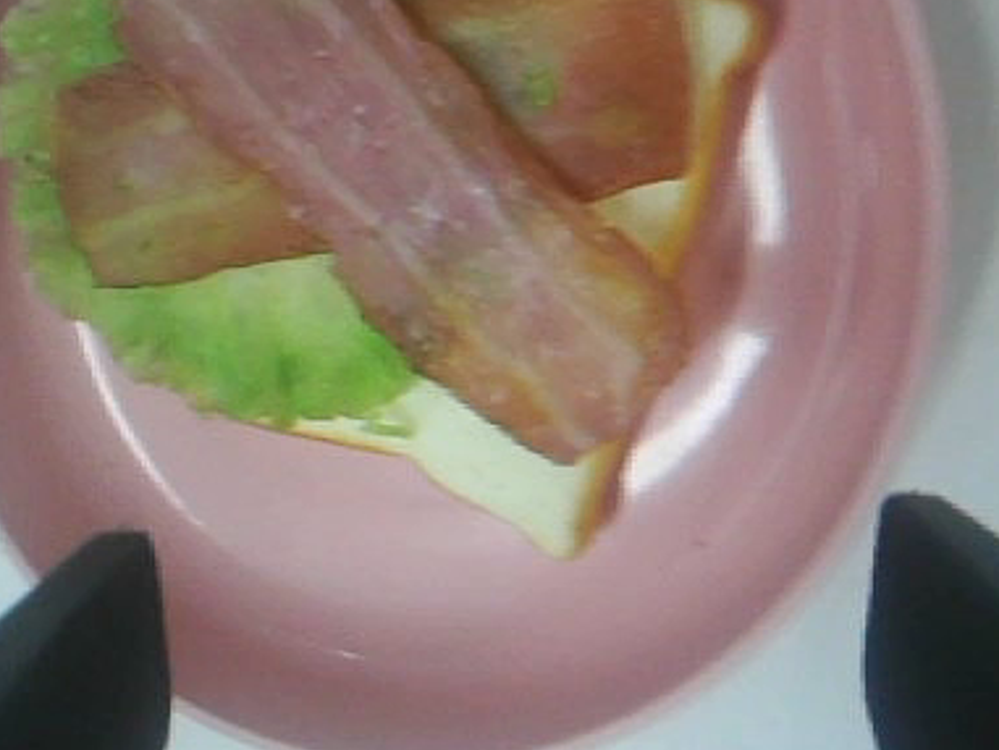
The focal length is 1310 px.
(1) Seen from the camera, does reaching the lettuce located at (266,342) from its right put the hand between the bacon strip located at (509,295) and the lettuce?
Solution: yes
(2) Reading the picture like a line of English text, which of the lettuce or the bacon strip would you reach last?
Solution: the bacon strip
